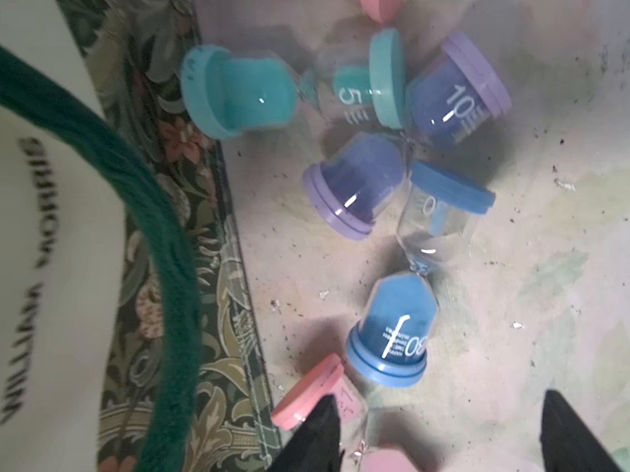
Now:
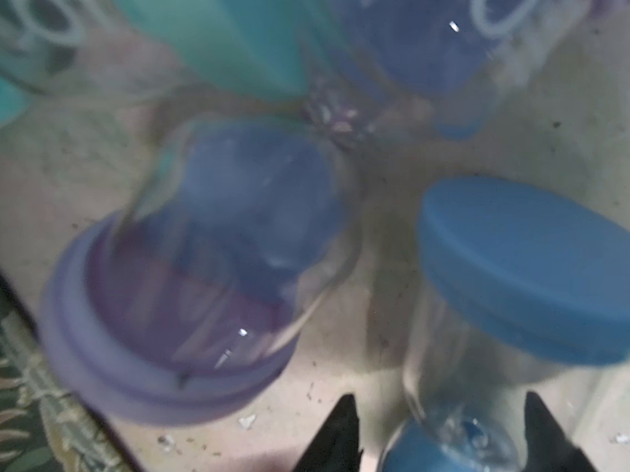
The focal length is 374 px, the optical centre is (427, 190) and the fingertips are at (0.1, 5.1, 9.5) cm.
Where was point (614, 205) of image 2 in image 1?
[511, 195]
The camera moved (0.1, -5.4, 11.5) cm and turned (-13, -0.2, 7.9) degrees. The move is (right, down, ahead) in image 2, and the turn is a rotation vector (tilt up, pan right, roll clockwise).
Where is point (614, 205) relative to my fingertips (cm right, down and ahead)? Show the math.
Match in image 1: (511, 195)
Lens distortion: small
With the camera's turn undone = (511, 195) rotated by (13, 0.2, -7.9) degrees = (509, 97)
Parallax in y = 97 - 205 = -108 px
Pixels from centre = 97 - 190 = -93 px
Depth = (focal length × move down - pixels from centre × move ahead) / parallax = (374 × (-5.4) - (-93) × 11.5) / (-108) = (-2019.6 - (-1069.5)) / (-108) = -950.1 / (-108) = 8.8 cm
Right of the camera = (x - centre x) × depth / focal length = (614 - 427) × 8.8 / 374 = 4.4 cm
Down from the camera = (y - centre y) × depth / focal length = (205 - 190) × 8.8 / 374 = 0.4 cm
Offset = (right, down, depth) - fingertips = (4.4, 0.4, 8.8) - (0.1, 5.1, 9.5) = (4.3, -4.7, -0.7) cm
Between the fingers? no
